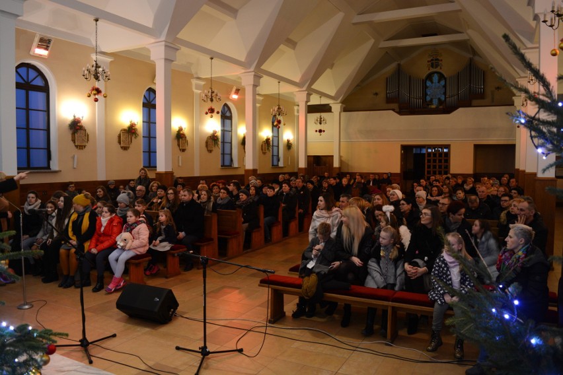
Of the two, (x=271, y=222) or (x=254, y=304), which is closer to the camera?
(x=254, y=304)

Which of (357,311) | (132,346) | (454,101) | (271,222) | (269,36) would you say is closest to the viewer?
(132,346)

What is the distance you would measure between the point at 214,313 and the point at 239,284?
1.26 meters

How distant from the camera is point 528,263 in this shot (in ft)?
11.7

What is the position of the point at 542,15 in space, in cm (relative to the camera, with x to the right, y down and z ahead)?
(471, -311, 802)

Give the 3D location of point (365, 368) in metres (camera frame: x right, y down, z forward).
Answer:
(0.76, 1.63, 3.99)

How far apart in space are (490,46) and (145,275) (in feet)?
44.8

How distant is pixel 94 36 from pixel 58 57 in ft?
3.58

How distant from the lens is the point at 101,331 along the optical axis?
15.9 ft

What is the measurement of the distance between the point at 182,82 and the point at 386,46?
30.3ft

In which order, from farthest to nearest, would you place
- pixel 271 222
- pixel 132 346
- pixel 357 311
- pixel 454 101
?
1. pixel 454 101
2. pixel 271 222
3. pixel 357 311
4. pixel 132 346

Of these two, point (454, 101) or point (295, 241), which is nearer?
point (295, 241)

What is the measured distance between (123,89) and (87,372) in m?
10.6

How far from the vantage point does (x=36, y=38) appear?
1045cm

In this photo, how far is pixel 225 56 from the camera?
12492 millimetres

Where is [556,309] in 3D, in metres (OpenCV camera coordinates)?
(2.80, 1.25, 4.52)

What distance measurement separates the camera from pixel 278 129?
21594 millimetres

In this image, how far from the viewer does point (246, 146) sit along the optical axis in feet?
47.1

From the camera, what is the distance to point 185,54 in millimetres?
14664

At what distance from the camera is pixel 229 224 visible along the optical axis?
8516 millimetres

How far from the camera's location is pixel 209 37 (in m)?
13.3

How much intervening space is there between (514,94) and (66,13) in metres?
17.8

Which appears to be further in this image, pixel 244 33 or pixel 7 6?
pixel 244 33
